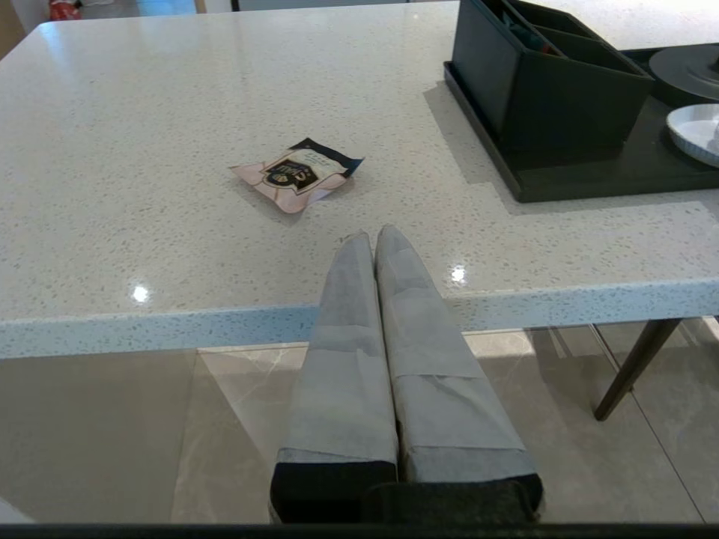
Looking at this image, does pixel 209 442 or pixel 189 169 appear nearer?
pixel 189 169

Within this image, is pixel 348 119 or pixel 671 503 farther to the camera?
pixel 671 503

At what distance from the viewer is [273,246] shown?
13.53 inches

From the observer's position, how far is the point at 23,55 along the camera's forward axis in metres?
0.591

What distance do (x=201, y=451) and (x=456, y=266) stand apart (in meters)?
1.010

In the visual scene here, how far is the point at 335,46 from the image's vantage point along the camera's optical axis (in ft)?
2.042

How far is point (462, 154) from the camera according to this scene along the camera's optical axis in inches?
17.39

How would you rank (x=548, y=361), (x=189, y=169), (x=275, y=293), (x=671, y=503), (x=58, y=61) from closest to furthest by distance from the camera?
(x=275, y=293) → (x=189, y=169) → (x=58, y=61) → (x=671, y=503) → (x=548, y=361)

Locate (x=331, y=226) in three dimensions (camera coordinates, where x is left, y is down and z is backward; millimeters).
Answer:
(21, -32, -363)

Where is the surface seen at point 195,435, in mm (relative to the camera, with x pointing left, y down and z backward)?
(401, 406, -1158)

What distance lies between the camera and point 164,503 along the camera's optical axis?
957mm

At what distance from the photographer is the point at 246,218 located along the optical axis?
0.365m

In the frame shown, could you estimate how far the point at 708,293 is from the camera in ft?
1.121

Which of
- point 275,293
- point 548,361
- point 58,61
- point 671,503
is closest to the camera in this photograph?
point 275,293

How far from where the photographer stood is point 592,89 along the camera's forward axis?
0.401 meters

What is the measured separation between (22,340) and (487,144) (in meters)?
0.389

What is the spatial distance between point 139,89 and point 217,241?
28.9 cm

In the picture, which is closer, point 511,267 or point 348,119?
point 511,267

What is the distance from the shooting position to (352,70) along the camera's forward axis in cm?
56.9

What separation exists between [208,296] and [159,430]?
770 millimetres

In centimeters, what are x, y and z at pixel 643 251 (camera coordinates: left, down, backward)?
(-20.1, -1.3, -35.5)

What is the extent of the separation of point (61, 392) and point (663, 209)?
684 mm

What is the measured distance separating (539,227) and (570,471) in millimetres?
969
